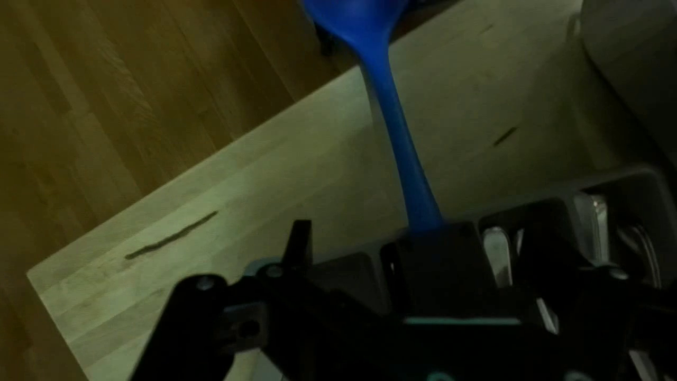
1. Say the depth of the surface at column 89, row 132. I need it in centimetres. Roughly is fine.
127
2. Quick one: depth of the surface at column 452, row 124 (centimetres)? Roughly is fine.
29
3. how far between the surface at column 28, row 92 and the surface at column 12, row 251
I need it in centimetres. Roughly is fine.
53
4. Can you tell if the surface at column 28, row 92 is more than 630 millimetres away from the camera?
yes
